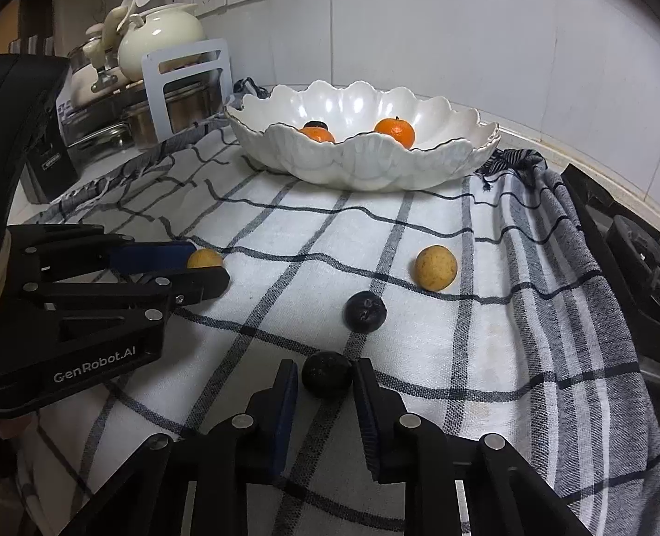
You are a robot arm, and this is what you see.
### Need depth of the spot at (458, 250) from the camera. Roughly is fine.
19 centimetres.

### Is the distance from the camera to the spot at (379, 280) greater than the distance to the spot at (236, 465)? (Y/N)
Y.

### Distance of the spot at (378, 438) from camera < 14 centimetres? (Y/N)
Y.

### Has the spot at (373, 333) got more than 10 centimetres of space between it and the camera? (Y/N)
Y.

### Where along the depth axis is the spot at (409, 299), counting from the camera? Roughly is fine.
16 centimetres.

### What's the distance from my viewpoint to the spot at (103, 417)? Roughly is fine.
10 centimetres.

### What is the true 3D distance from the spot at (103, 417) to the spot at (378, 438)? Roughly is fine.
14 centimetres.

